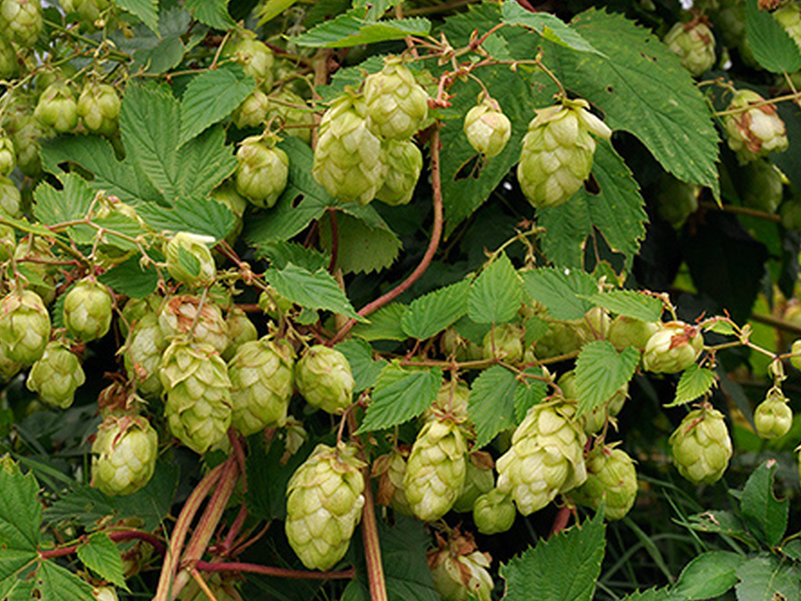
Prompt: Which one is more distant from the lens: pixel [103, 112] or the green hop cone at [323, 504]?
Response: Pixel [103, 112].

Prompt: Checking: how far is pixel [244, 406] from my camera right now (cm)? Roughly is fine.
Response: About 48 cm.

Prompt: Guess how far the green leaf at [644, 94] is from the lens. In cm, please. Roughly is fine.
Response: About 56 cm.

